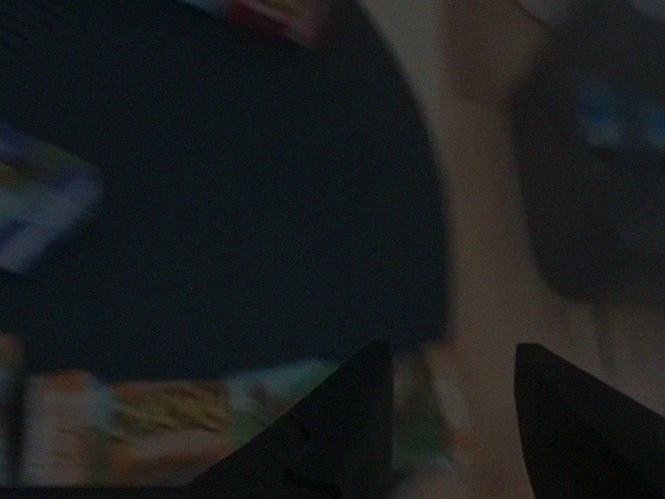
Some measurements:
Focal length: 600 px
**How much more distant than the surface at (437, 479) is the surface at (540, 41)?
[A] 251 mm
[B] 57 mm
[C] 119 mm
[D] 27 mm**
[C] 119 mm

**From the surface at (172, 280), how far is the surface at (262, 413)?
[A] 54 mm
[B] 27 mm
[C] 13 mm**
[A] 54 mm

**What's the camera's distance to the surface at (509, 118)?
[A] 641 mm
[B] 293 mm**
[B] 293 mm

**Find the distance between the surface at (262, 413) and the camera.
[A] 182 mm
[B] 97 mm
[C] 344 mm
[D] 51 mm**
[A] 182 mm

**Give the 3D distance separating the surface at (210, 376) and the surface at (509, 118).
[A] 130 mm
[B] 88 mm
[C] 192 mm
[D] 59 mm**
[C] 192 mm

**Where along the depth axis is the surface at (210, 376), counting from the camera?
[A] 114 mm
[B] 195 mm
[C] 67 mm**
[B] 195 mm

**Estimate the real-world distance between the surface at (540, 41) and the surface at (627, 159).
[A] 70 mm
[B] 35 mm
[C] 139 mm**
[C] 139 mm

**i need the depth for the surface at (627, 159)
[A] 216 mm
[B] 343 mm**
[A] 216 mm

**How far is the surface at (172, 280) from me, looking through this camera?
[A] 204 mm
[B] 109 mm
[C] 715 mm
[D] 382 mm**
[A] 204 mm

